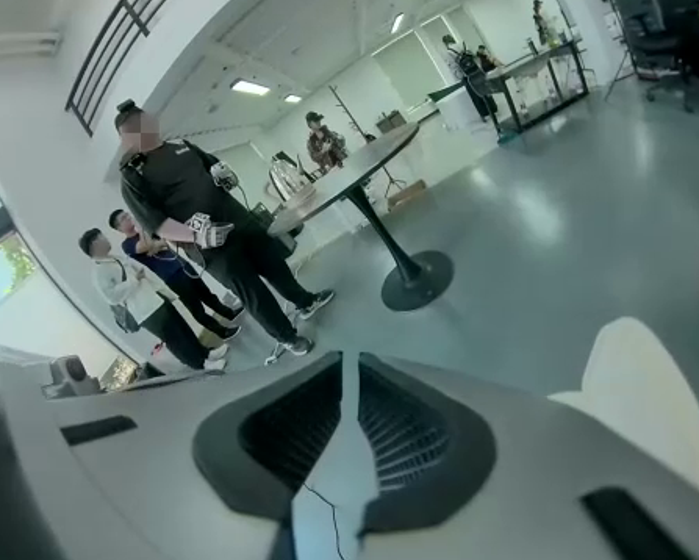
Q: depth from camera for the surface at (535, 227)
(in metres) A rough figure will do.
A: 0.54 m
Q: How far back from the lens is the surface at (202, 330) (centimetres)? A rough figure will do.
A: 152 cm
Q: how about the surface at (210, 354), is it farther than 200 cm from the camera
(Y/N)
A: N
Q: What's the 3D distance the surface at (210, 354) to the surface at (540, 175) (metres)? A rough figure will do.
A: 1.73 m
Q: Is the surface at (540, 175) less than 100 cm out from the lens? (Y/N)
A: Y
